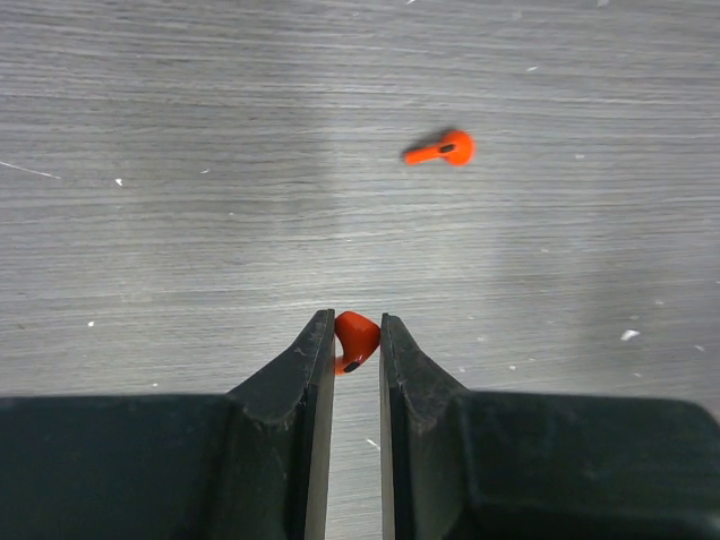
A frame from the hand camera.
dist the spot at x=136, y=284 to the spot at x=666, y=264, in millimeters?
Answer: Best guess: 302 millimeters.
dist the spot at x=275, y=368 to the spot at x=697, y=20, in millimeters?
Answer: Best guess: 262 millimeters.
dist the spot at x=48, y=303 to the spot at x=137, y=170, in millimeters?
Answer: Best guess: 79 millimeters.
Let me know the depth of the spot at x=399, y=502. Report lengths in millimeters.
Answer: It's 67 millimeters away.
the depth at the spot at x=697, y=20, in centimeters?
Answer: Estimated at 21.6 centimeters.
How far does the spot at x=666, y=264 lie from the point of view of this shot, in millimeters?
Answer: 271 millimeters, roughly.
